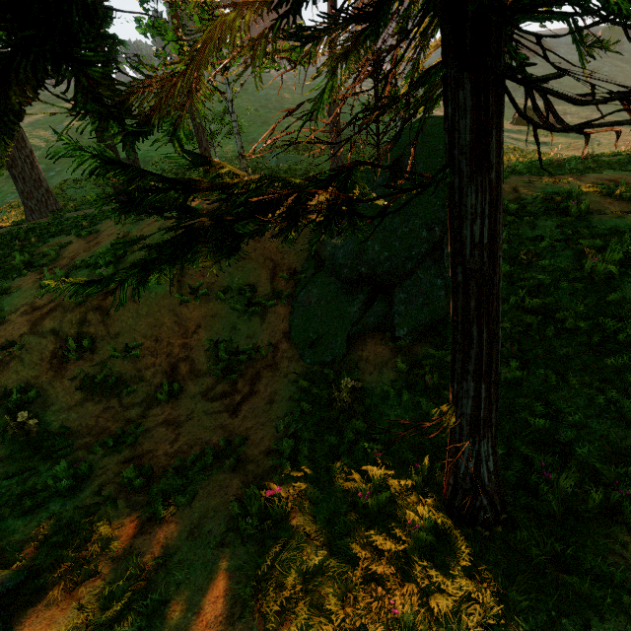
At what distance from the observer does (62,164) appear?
3431cm

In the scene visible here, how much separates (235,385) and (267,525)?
3473 millimetres

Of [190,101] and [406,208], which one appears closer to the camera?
[190,101]

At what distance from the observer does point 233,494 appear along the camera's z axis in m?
4.59

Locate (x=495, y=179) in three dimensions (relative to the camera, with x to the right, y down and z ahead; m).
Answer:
(1.37, -1.03, 2.40)

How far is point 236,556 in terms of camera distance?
3734 mm

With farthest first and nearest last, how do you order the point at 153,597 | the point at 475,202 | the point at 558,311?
the point at 558,311 → the point at 153,597 → the point at 475,202

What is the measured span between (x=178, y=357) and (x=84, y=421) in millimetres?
2265

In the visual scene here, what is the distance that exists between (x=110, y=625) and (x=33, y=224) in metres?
20.3

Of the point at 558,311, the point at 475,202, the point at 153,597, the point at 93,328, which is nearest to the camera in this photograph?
the point at 475,202

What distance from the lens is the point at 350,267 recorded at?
7.23m

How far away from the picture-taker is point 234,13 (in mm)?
1395

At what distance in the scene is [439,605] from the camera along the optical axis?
3.02 metres

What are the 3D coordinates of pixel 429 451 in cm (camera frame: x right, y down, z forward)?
(169, 201, 468)

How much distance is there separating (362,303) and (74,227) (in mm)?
12637

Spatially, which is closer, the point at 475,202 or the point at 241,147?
the point at 475,202

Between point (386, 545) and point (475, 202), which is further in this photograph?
point (386, 545)

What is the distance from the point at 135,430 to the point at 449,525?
5912 mm

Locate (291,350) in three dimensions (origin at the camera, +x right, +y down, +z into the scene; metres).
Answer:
(-0.56, 0.82, 7.38)

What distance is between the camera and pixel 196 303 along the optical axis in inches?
323

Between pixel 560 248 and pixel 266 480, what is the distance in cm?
702

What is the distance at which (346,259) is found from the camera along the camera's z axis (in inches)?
286

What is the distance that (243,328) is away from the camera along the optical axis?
799 centimetres
